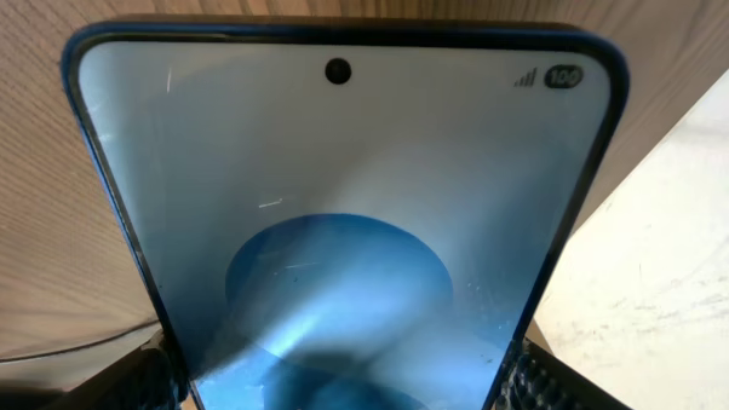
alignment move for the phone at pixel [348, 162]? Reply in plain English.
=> Needs 0 cm to the right and 5 cm up to point at the phone at pixel [348, 162].
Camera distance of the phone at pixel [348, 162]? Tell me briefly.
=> Estimated at 6 cm.
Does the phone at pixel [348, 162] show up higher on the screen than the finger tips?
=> Yes.
